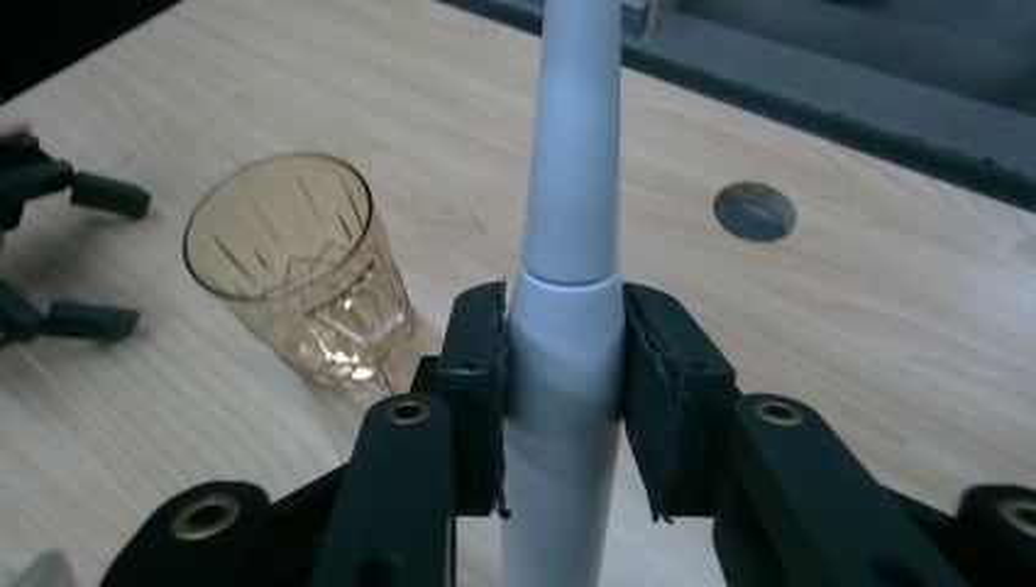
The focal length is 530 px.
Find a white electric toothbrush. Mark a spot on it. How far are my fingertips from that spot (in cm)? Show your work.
Where the fingertips would meet: pixel (559, 324), depth ~ 11.2 cm
White electric toothbrush: pixel (565, 319), depth ~ 8.5 cm
Forward = object depth - fingertip depth = 8.5 - 11.2 = -2.7 cm
Right of the fingertips ~ -0.1 cm
Down from the fingertips ~ -0.2 cm
Straight-line distance = sqrt(forward**2 + right**2 + down**2) = sqrt((-2.7)**2 + (-0.1)**2 + (-0.2)**2) = 2.7 cm
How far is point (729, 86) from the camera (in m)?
1.263
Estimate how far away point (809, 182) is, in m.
0.338
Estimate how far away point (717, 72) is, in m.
1.293
